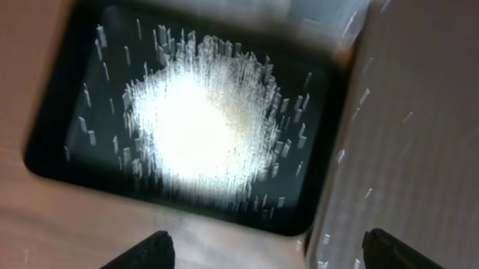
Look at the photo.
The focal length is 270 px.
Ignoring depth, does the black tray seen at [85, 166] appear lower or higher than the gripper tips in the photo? higher
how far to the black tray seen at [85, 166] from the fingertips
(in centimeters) 25.4
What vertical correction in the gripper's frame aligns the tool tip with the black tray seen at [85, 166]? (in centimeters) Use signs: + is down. 6.3
